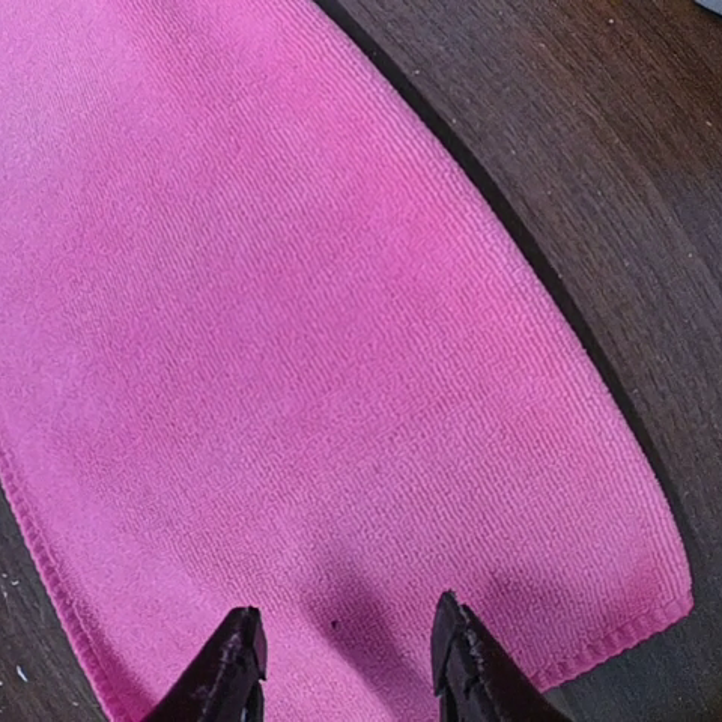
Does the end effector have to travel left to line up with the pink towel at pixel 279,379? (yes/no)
yes
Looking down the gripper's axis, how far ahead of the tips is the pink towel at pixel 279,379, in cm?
I'd say 4.1 centimetres.
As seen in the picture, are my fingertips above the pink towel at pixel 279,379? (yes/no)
No.
